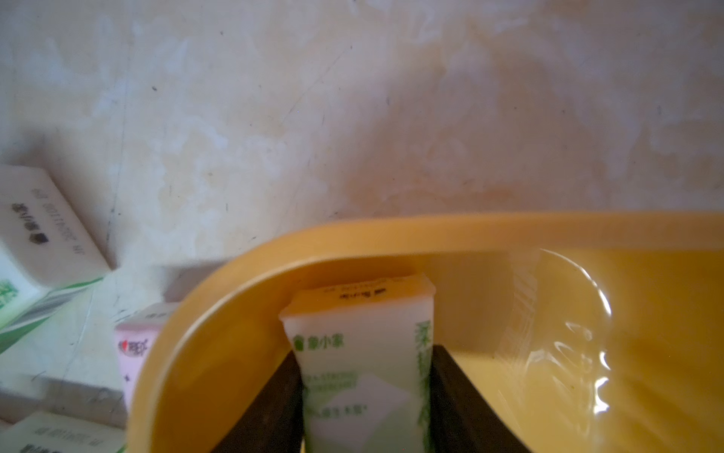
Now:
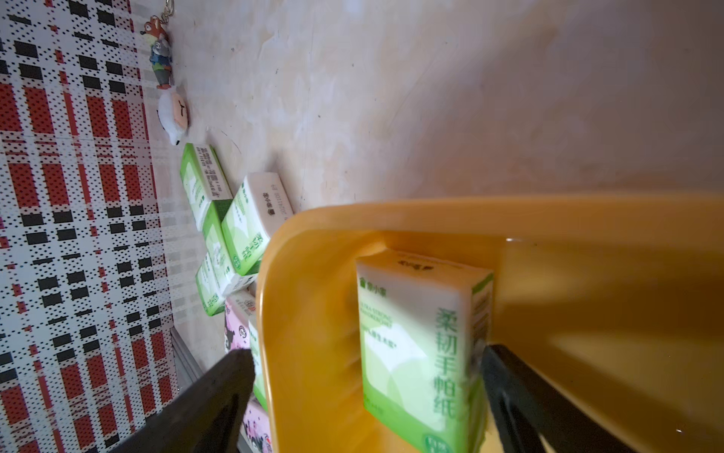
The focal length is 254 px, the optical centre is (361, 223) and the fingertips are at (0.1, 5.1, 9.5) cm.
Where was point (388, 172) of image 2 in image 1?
[281, 177]
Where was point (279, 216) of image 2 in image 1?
[62, 245]
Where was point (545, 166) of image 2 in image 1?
[439, 179]
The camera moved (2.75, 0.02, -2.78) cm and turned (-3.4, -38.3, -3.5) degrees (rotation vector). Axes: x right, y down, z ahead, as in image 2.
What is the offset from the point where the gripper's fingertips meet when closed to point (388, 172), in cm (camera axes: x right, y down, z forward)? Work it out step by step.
Same point in image 1: (281, 177)
Lens distortion: small
With the camera's turn undone = (281, 177) rotated by (3.4, 38.3, 3.5) degrees = (461, 160)
Parallax in x = 461 − 388 = 73 px
Pixels from centre = 461 − 361 = 100 px
Depth = (focal length × move right − pixels from centre × move ahead) / parallax = (254 × 2.75 − 100 × (-2.78)) / 73 = (698.5 − (-278)) / 73 = 976.5 / 73 = 13.4 cm
Right of the camera ≈ 1.4 cm
Down from the camera ≈ -2.5 cm
Offset = (right, down, depth) − fingertips = (1.4, -2.5, 13.4) − (0.1, 5.1, 9.5) = (1.3, -7.6, 3.9) cm
Between the fingers? no
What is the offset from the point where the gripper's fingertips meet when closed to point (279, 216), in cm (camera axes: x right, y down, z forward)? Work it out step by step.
Same point in image 1: (62, 245)
Lens distortion: small
With the camera's turn undone = (62, 245) rotated by (3.4, 38.3, 3.5) degrees = (310, 217)
Parallax in x = 310 − 279 = 31 px
Pixels from centre = 310 − 361 = -51 px
Depth = (focal length × move right − pixels from centre × move ahead) / parallax = (254 × 2.75 − (-51) × (-2.78)) / 31 = (698.5 − 141.78) / 31 = 556.72 / 31 = 18.0 cm
Right of the camera = (x − centre x) × depth / focal length = (279 − 361) × 18.0 / 254 = -5.8 cm
Down from the camera = (y − centre y) × depth / focal length = (216 − 223) × 18.0 / 254 = -0.5 cm
Offset = (right, down, depth) − fingertips = (-5.8, -0.5, 18.0) − (0.1, 5.1, 9.5) = (-5.9, -5.6, 8.5) cm
Between the fingers? no
